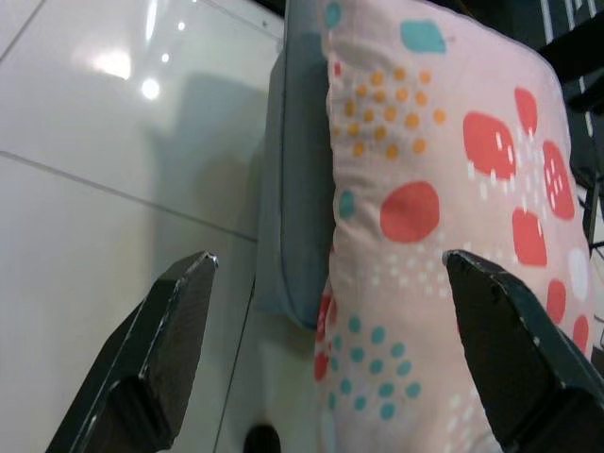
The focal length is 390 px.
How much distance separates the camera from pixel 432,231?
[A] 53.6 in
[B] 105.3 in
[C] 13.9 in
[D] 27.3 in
[C]

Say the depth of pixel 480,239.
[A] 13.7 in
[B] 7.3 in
[A]

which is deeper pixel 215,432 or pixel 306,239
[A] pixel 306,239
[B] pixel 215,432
[B]

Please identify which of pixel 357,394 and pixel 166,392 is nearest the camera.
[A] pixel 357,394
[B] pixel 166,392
[B]

